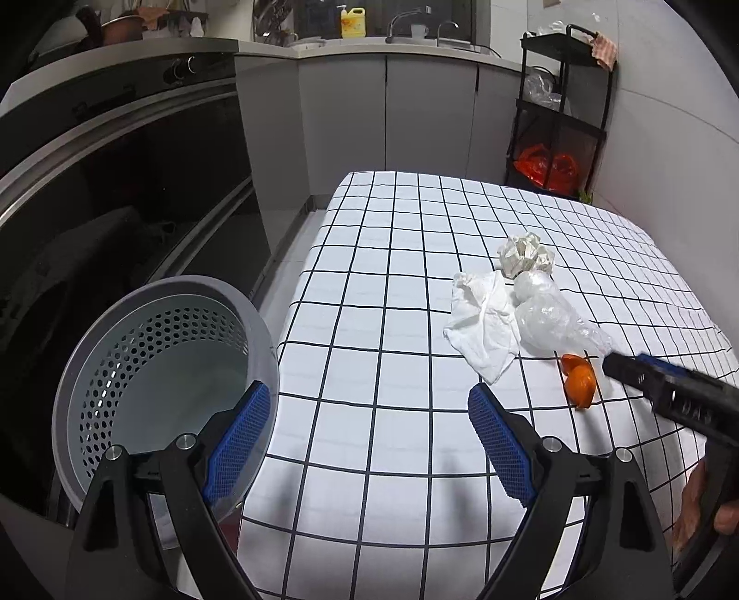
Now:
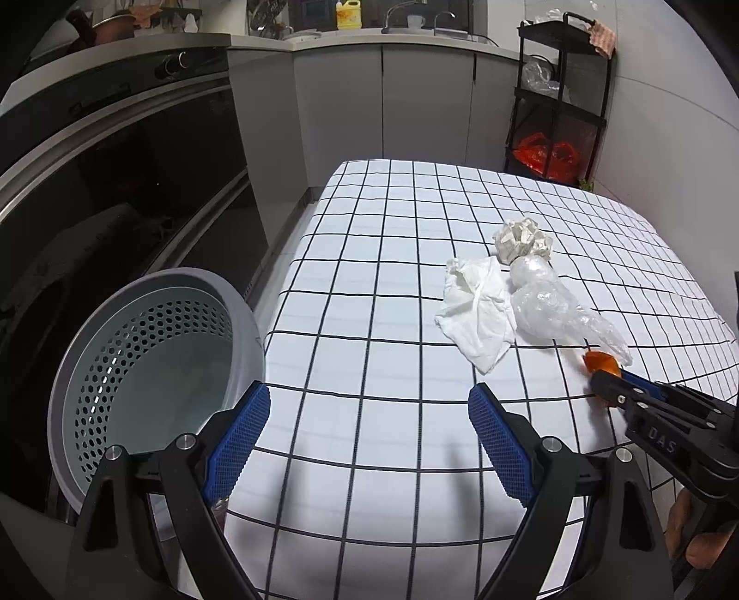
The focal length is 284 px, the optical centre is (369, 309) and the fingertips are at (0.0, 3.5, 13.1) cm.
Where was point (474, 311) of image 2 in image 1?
[480, 324]
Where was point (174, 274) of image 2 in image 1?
[183, 281]
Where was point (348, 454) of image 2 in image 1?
[362, 461]
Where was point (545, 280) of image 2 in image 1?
[547, 294]
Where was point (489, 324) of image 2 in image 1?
[495, 336]
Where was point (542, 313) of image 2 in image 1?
[544, 326]
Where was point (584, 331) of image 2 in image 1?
[584, 343]
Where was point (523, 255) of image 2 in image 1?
[527, 270]
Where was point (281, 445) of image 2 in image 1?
[297, 452]
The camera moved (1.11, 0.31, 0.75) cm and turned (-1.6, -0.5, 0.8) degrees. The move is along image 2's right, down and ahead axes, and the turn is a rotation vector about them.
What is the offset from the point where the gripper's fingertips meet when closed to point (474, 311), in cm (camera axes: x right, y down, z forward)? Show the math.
Same point in image 1: (480, 324)
Lens distortion: small
With the camera's turn undone = (480, 324) rotated by (1.6, 0.5, -0.8) degrees = (483, 315)
Parallax in x = 483 - 474 = 9 px, too small to triangulate
Depth by eye ~ 21.3 cm
Right of the camera ~ 8.2 cm
Down from the camera ~ 0.2 cm
Offset = (right, down, depth) - fingertips = (8.2, 0.2, 21.3) - (0.0, 3.5, 13.1) = (8.2, -3.3, 8.2) cm
Between the fingers? no
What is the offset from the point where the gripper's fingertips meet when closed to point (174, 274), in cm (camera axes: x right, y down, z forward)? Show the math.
Same point in image 1: (183, 281)
Lens distortion: too large to triangulate
Depth by eye ~ 24.1 cm
Right of the camera ~ -20.2 cm
Down from the camera ~ -3.6 cm
Offset = (right, down, depth) - fingertips = (-20.2, -3.6, 24.1) - (0.0, 3.5, 13.1) = (-20.2, -7.1, 11.0) cm
Between the fingers? no
